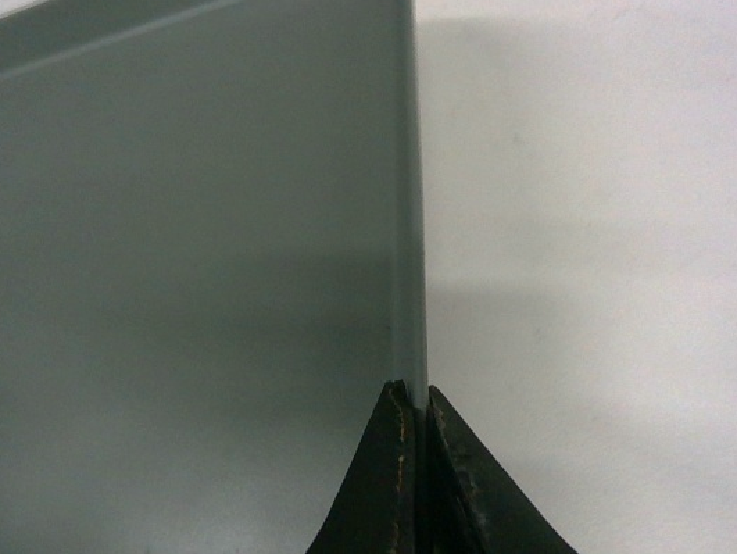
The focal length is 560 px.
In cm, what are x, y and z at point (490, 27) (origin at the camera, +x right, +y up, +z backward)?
(4.7, 9.6, -21.4)

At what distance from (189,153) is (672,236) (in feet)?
0.47

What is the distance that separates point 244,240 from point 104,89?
0.10m

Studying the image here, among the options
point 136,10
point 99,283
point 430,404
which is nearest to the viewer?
point 430,404

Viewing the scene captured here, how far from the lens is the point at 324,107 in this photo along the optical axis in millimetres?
143

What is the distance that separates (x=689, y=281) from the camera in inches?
6.34

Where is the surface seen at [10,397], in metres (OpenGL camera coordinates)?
(-0.093, -0.031, -0.141)

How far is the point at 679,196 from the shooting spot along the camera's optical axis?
17.2 centimetres

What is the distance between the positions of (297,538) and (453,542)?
0.125ft

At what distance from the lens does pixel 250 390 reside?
11.7 cm

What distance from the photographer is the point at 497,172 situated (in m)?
0.19

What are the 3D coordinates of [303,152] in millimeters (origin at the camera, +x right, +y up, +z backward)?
(-16, 31, -138)

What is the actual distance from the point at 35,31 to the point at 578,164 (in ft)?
0.66

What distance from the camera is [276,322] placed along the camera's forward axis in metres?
0.12

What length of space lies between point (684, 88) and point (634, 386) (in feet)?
0.34

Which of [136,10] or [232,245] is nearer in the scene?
[232,245]

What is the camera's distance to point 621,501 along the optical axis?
142 mm

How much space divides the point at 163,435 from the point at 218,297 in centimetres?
3.3

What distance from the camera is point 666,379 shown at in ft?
0.50

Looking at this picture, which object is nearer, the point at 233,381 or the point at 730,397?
the point at 233,381

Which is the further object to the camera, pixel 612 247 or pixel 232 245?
pixel 612 247

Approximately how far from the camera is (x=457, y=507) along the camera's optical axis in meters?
0.07

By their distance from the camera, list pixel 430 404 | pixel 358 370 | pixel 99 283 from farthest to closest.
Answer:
pixel 99 283
pixel 358 370
pixel 430 404
